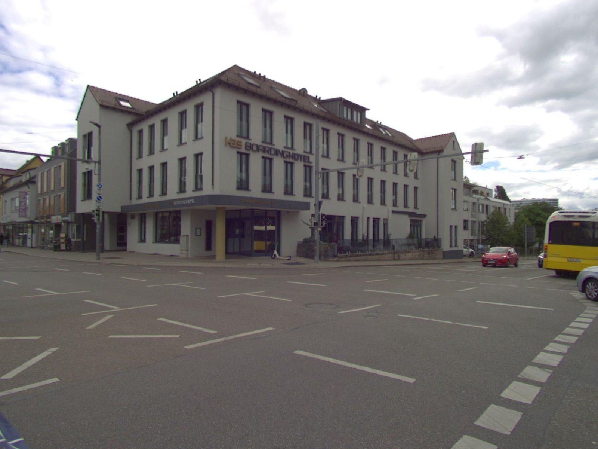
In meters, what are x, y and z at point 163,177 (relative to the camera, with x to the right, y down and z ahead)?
(-10.14, -3.39, 27.51)

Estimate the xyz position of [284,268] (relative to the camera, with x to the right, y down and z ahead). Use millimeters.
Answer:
(-822, 2454, 21276)

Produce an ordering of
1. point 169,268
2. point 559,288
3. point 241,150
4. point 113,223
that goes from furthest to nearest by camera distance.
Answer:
point 113,223 > point 241,150 > point 169,268 > point 559,288

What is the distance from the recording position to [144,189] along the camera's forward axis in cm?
2882

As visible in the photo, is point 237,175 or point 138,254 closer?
point 237,175

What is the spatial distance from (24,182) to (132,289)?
4841 centimetres

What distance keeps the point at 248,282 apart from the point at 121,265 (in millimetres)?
11913

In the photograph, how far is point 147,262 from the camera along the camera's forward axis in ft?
76.6

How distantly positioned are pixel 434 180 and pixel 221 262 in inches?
1117

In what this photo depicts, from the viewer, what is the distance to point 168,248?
1031 inches

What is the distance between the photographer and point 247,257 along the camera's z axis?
81.0ft

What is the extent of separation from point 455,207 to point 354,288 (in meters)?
35.8

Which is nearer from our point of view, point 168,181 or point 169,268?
point 169,268

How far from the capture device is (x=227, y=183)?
22603mm

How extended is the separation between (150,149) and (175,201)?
6132 millimetres

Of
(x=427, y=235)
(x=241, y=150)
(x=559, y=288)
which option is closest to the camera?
(x=559, y=288)

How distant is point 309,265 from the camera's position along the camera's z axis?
24092mm

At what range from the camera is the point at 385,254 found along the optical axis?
105 feet

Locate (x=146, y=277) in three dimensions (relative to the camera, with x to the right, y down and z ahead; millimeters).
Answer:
(-6300, 2110, 15130)

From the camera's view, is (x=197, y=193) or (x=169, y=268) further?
(x=197, y=193)

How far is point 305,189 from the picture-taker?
92.9 feet

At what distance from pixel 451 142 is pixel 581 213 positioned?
26131 mm

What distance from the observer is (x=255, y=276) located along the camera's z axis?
15761 millimetres
